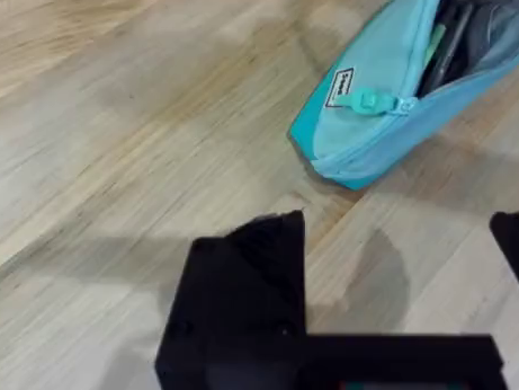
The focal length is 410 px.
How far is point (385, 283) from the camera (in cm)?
33.2
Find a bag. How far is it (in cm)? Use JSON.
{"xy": [363, 121], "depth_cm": 27.6}
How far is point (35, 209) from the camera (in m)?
0.274
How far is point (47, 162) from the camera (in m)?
0.281
